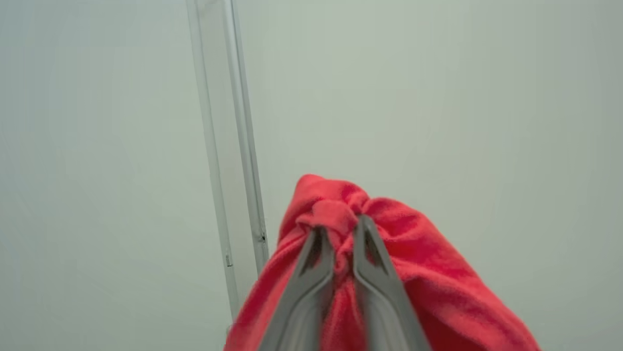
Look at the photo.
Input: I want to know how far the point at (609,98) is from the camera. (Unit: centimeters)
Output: 41.8
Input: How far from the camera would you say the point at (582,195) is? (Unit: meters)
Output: 0.451
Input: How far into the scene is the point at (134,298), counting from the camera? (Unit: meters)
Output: 0.828
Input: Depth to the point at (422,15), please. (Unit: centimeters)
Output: 58.5
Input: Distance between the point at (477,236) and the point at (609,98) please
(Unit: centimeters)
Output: 27.9
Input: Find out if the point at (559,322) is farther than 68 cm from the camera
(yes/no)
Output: No.
